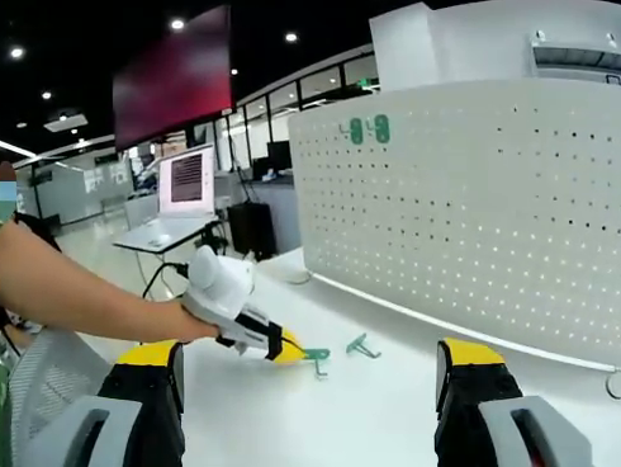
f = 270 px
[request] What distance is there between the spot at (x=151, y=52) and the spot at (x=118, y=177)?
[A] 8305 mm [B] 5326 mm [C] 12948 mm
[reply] [B]
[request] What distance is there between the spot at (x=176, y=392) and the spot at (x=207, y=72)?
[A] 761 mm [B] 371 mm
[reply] [A]
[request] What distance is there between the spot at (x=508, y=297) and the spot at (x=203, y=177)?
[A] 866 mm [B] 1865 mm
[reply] [A]
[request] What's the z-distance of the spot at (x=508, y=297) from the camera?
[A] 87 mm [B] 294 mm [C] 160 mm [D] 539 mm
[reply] [B]
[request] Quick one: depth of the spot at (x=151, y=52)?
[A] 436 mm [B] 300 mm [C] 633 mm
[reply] [C]
